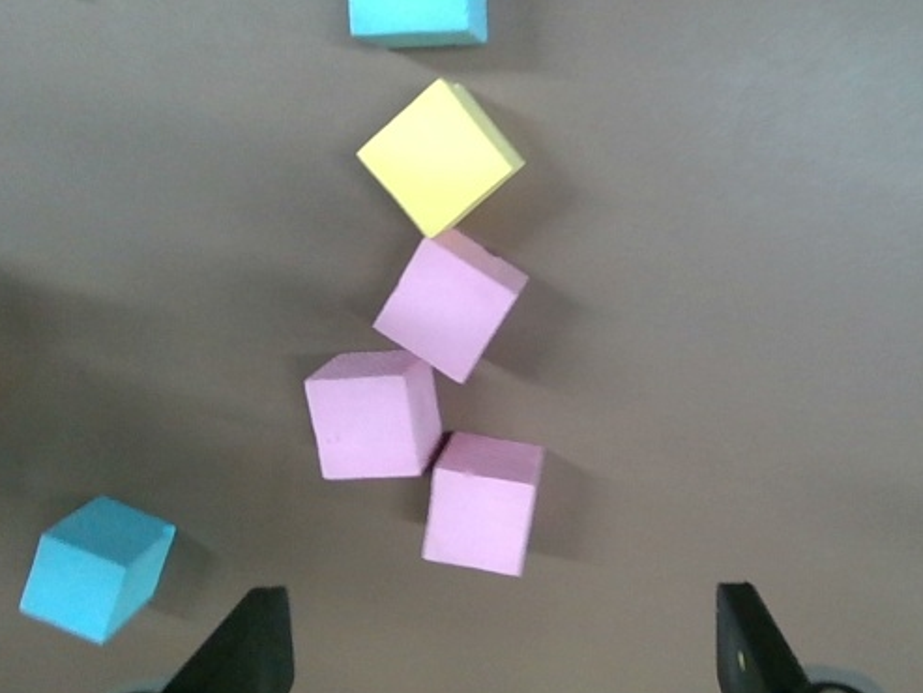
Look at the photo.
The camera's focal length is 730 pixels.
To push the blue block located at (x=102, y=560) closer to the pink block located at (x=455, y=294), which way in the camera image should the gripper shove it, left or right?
right

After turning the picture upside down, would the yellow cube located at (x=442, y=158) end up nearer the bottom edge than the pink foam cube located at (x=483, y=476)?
yes

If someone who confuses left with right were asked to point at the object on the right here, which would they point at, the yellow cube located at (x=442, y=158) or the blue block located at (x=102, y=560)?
the blue block

